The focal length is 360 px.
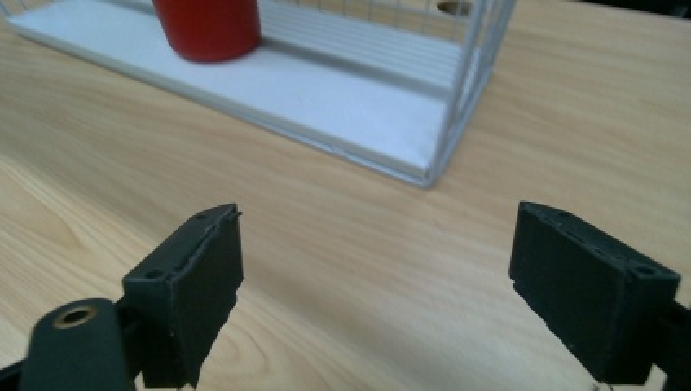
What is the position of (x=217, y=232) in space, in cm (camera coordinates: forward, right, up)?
(8.1, -2.9, -0.8)

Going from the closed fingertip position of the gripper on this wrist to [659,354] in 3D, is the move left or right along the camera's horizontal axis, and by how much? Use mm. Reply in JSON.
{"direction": "right", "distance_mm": 48}

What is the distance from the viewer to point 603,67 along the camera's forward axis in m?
0.302

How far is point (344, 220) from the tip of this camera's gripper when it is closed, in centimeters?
7.9

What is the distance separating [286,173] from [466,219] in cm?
10.7

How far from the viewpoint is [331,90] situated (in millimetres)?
245

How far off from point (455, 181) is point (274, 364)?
139 mm

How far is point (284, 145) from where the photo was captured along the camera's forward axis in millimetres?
229

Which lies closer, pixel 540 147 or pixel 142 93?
pixel 540 147

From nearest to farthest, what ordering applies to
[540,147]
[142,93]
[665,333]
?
[665,333]
[540,147]
[142,93]

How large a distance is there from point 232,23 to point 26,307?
0.208 meters

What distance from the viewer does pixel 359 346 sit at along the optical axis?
0.484ft

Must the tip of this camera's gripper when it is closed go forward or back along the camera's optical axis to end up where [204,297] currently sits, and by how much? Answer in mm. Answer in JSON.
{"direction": "back", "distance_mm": 39}

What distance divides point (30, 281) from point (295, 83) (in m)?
0.184

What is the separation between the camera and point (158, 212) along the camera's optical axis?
19.2 cm

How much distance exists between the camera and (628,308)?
0.207 ft

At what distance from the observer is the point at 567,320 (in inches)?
2.99

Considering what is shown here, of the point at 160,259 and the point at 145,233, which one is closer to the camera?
the point at 160,259

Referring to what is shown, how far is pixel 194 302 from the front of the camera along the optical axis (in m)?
0.069

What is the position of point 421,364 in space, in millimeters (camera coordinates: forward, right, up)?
(144, 31, -69)

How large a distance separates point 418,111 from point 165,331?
0.201 meters

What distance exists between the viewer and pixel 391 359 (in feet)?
0.474

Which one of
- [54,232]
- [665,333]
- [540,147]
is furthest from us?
[540,147]

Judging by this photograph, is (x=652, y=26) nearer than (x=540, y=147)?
No

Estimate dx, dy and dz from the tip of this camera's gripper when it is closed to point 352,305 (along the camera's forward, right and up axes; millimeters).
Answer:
(47, -5, -43)

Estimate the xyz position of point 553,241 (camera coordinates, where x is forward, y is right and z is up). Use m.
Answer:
(0.080, 0.047, -0.011)
